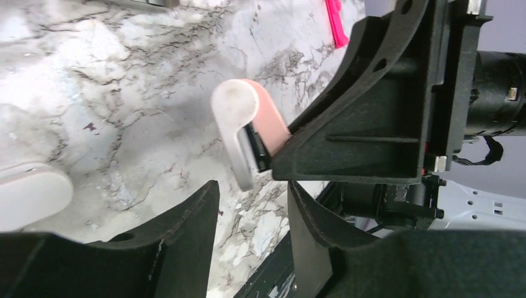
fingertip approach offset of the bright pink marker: 37 cm
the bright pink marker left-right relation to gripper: right
